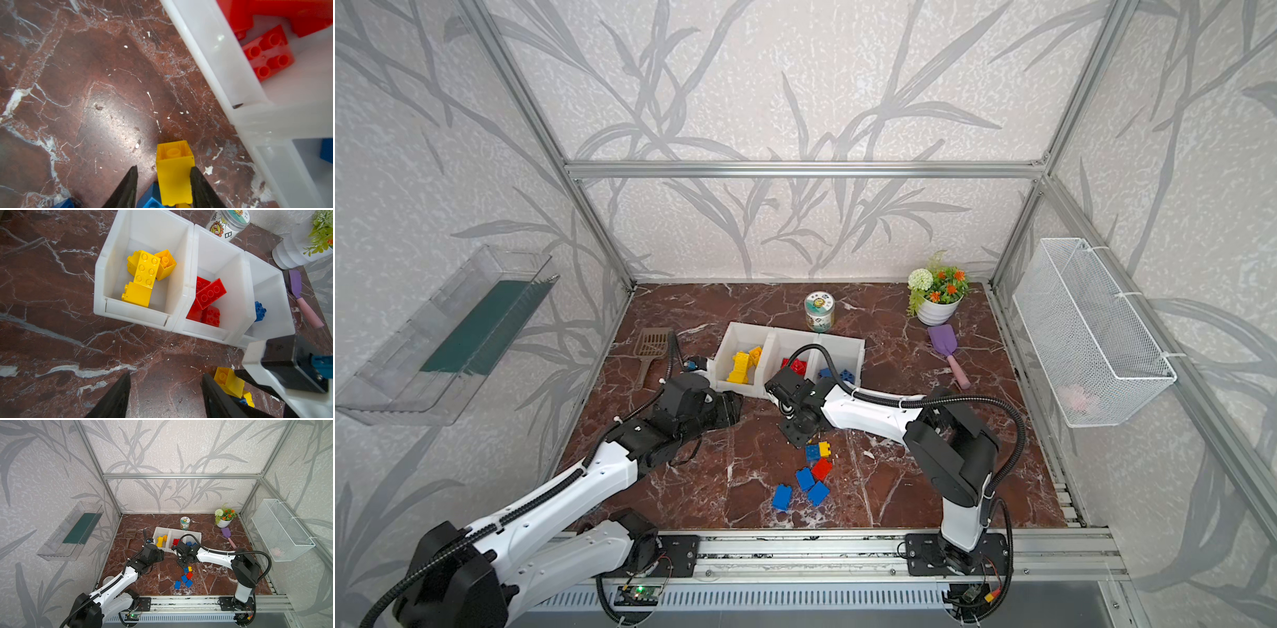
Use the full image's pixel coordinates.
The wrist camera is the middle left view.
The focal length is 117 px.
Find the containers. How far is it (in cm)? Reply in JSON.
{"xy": [137, 316], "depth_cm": 17.5}
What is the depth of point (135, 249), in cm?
24.4
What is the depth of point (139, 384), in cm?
18.5
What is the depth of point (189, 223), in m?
0.21
